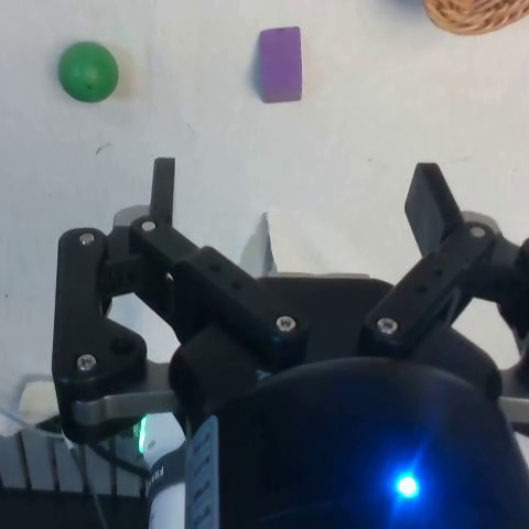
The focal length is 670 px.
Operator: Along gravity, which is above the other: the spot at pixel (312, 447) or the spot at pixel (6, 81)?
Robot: The spot at pixel (312, 447) is higher.
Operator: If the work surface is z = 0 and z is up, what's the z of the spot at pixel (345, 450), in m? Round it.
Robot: Its height is 0.42 metres.
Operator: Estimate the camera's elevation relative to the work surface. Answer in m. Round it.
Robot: The camera is at 0.48 metres.
